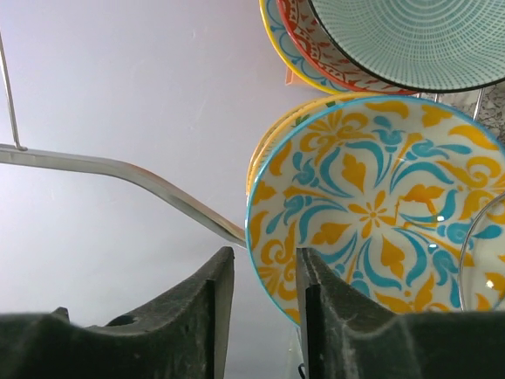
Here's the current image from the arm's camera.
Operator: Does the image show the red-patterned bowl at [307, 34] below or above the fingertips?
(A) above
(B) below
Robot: (A) above
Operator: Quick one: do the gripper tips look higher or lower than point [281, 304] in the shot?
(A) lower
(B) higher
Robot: (B) higher
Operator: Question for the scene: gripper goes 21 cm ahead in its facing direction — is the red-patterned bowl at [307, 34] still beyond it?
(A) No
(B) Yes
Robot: (A) No
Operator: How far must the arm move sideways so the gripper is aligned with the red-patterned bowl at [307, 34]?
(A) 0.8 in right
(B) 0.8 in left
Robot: (A) 0.8 in right
